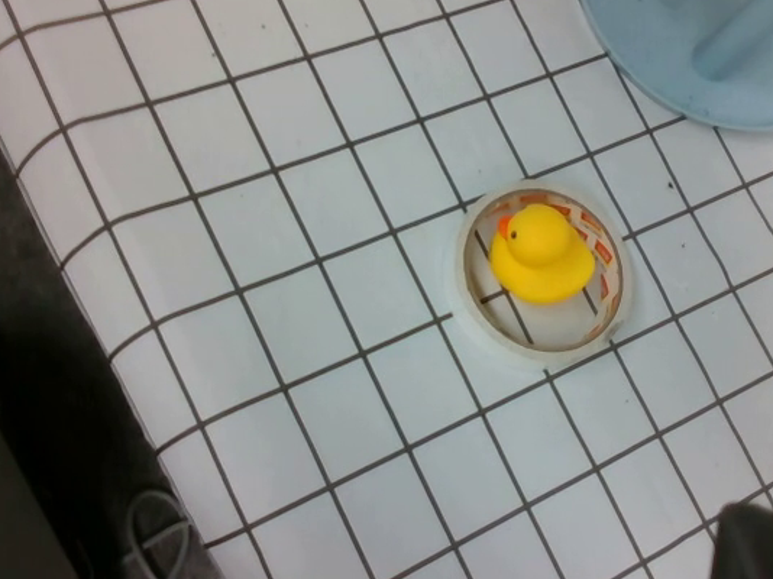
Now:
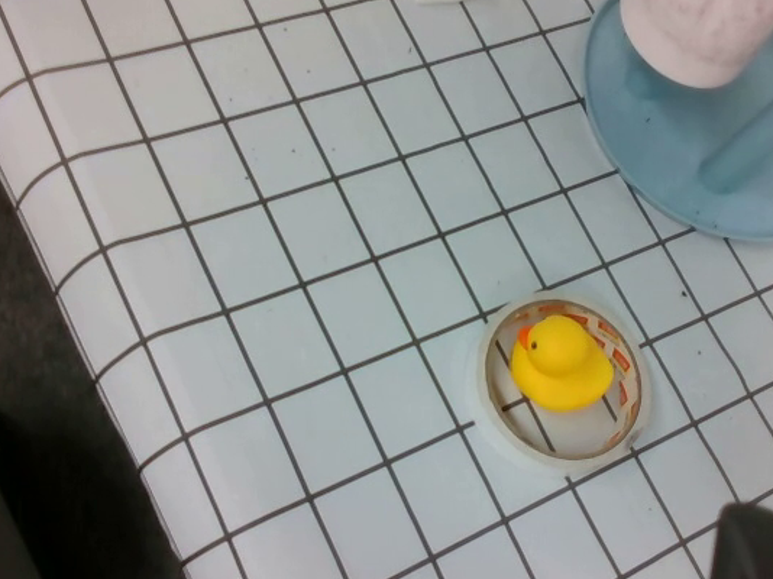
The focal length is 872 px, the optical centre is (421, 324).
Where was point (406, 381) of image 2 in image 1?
[382, 271]
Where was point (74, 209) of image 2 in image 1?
[31, 85]
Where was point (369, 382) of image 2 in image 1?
[345, 272]
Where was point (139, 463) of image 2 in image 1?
[109, 353]
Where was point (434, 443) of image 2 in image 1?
[411, 335]
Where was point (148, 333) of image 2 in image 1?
[112, 217]
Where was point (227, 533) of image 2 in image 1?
[200, 421]
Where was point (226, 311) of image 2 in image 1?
[194, 196]
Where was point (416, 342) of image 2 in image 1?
[393, 231]
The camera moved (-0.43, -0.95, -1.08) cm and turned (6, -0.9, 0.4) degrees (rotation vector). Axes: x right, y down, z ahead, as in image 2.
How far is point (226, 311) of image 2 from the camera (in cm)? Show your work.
In image 1: (194, 196)
Lens distortion: small
Corrected for the turn = (194, 196) rotated by (-6, 0.9, -0.4) degrees = (210, 290)
Shift in y = 290 - 311 = -21 px
Pixels from centre = 290 - 324 = -34 px
Depth = (focal length * move down - pixels from centre * move ahead) / shift = (872 * (-0.95) - (-34) * (-1.08)) / (-21) = (-828.4 - 36.72) / (-21) = -865.12 / (-21) = 41.2 cm
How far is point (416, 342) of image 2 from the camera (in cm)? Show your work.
In image 1: (393, 231)
Lens distortion: small
Corrected for the turn = (393, 231) rotated by (-6, 0.9, -0.4) degrees = (407, 323)
Shift in y = 323 - 342 = -19 px
Pixels from centre = 323 - 324 = -1 px
Depth = (focal length * move down - pixels from centre * move ahead) / shift = (872 * (-0.95) - (-1) * (-1.08)) / (-19) = (-828.4 - 1.08) / (-19) = -829.48 / (-19) = 43.7 cm
